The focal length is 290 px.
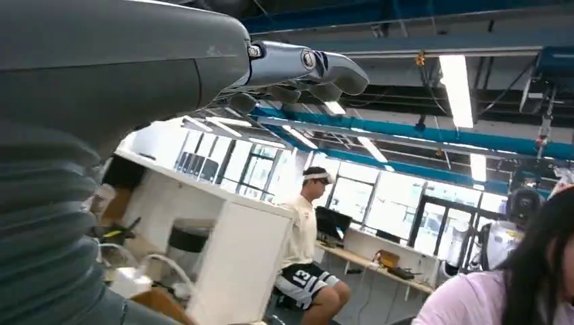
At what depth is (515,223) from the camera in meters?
1.67
